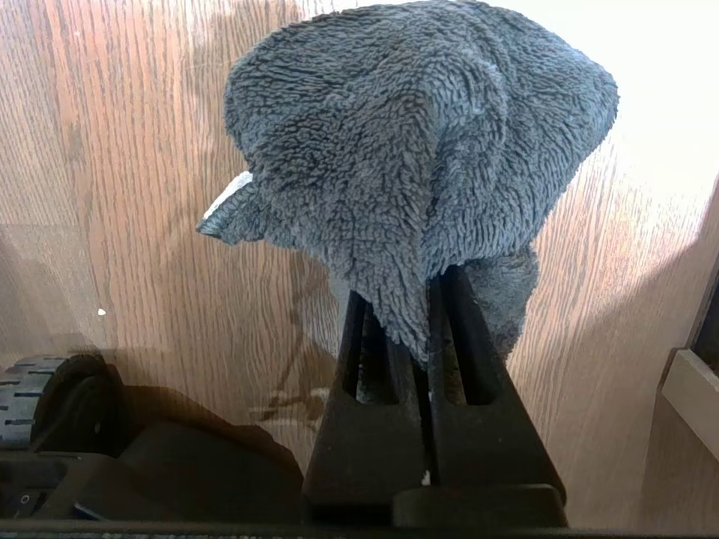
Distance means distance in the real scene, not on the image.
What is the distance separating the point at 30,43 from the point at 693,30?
1.854 ft

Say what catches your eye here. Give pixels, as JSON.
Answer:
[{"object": "dark grey cloth", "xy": [410, 135]}]

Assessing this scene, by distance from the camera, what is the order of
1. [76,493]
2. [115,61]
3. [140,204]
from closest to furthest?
[76,493], [115,61], [140,204]

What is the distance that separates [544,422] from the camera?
1.883 feet

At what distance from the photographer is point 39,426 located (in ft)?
1.368

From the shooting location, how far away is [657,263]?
48.8 cm

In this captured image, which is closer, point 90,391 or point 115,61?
point 115,61

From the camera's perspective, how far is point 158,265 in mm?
484

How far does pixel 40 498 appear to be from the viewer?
33.6 centimetres

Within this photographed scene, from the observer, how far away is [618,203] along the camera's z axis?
0.461 metres

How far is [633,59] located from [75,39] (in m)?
0.478

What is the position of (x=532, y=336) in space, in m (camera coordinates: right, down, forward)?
(0.187, 0.073, 0.521)

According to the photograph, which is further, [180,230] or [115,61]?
[180,230]

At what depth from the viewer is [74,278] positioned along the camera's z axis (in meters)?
0.491

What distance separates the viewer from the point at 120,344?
522 mm

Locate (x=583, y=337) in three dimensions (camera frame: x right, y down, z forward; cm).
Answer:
(24.4, 7.4, 52.3)

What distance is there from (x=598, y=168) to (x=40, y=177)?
0.526 meters

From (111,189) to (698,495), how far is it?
71.4 cm
